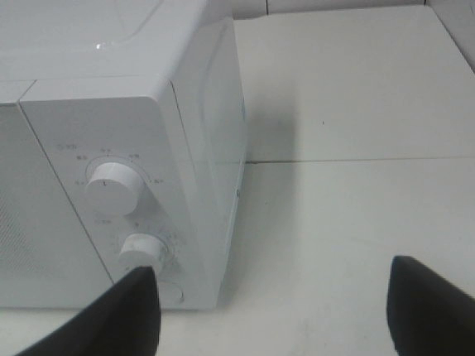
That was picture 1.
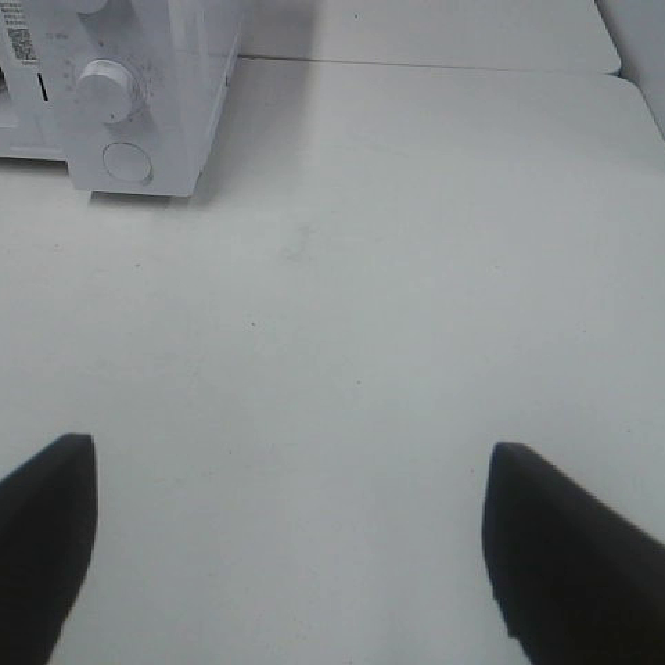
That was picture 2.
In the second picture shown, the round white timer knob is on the left.
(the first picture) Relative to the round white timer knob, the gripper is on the right.
